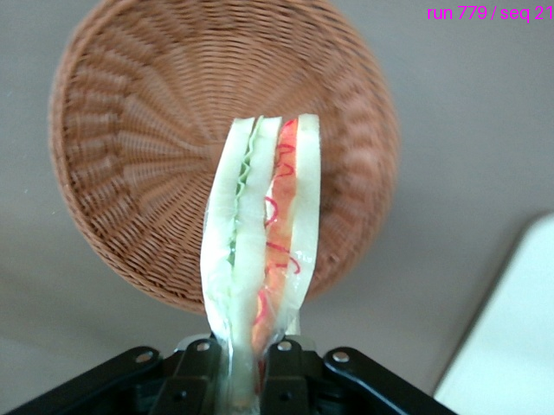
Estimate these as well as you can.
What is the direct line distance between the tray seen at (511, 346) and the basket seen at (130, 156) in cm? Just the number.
44.4
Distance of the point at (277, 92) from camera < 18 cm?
no
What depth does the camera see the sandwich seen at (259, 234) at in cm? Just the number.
13.3
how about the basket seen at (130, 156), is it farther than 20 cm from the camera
yes
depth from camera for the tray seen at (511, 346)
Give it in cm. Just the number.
35.7
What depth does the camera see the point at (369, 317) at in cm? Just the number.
36.7
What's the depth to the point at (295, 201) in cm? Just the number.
14.2
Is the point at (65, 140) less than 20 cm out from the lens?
no
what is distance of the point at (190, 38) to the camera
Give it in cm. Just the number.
29.4
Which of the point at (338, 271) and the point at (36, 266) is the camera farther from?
point at (36, 266)
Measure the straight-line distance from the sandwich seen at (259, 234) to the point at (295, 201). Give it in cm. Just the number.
2.2
